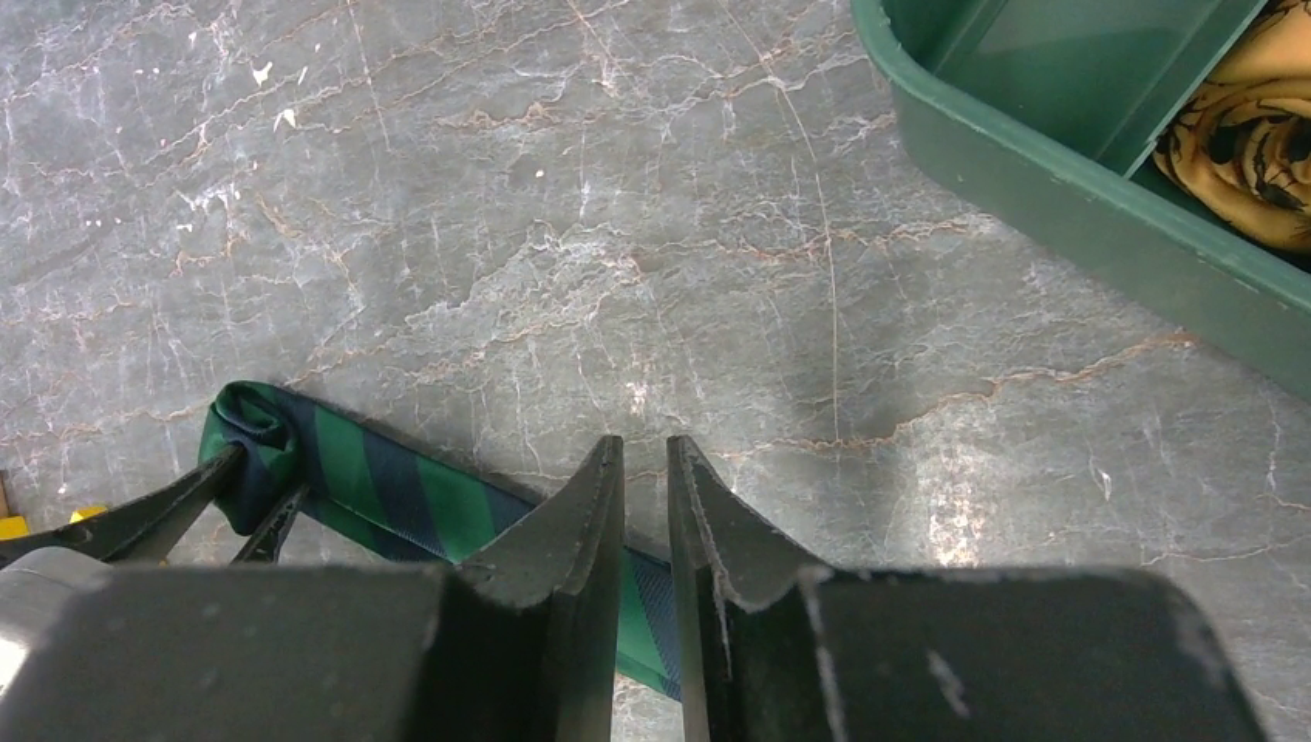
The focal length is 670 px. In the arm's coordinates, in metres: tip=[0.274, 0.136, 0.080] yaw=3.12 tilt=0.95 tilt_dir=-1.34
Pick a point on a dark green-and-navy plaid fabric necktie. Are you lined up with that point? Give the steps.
Dark green-and-navy plaid fabric necktie: at (402, 503)
Going straight down, the gripper lands at: (720, 428)
Offset right in the image ≈ -0.117 m
Offset up in the image ≈ -0.029 m
Image right, in the arm's axes = (cos(yaw), sin(yaw)) = (cos(3.12), sin(3.12)) = (-1.000, 0.022)
Image up, in the arm's axes = (-sin(yaw), cos(yaw)) = (-0.022, -1.000)
Move = offset right · image right + offset up · image up = -0.117 · (-1.000, 0.022) + (-0.029) · (-0.022, -1.000) = (0.118, 0.026) m
New position = tip + move = (0.274, 0.136) + (0.118, 0.026) = (0.392, 0.162) m
Distance to move = √(0.118² + 0.026²) = 0.121 m
Lined up (within 0.02 m)? 0.121 ≥ 0.02, so no
